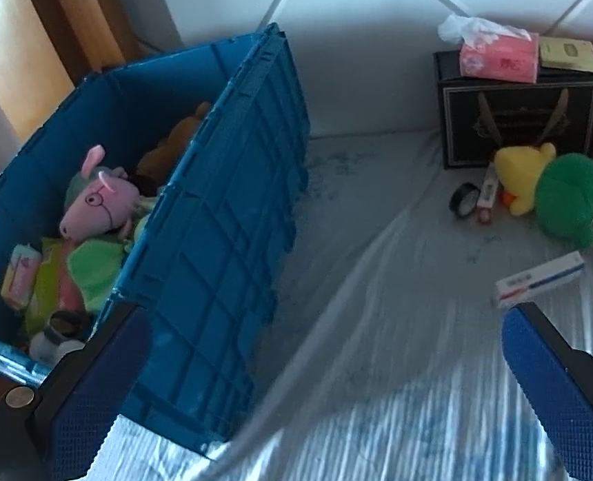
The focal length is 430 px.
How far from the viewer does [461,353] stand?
49.6 centimetres

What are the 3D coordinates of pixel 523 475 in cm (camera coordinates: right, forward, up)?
(24.4, 37.2, -27.7)

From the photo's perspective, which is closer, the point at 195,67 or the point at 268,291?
the point at 268,291

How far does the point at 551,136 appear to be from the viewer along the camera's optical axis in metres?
0.586

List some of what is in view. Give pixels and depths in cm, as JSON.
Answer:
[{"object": "bed sheet", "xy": [407, 434], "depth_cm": 45.3}, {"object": "tape roll", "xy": [464, 200], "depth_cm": 60.1}, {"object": "pink tissue pack", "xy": [499, 57], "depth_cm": 50.4}, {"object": "black box", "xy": [515, 118], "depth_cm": 57.8}, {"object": "small white box", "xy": [540, 279], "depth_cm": 48.2}]

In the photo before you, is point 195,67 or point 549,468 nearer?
point 549,468

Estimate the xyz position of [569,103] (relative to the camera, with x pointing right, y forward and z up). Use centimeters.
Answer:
(42.5, 53.2, 20.3)

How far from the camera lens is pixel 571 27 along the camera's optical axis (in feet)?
1.805

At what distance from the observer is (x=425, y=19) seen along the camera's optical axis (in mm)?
622

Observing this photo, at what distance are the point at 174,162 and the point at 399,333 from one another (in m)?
0.457

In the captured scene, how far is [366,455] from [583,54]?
661 mm

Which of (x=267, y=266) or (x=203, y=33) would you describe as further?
(x=203, y=33)

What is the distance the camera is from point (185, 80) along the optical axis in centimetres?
68.3

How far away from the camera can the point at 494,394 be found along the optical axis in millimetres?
447

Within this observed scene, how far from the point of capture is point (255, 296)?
476 millimetres

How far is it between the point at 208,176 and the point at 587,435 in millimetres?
375

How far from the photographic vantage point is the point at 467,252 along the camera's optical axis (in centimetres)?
58.6

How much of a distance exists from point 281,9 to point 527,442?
761 mm
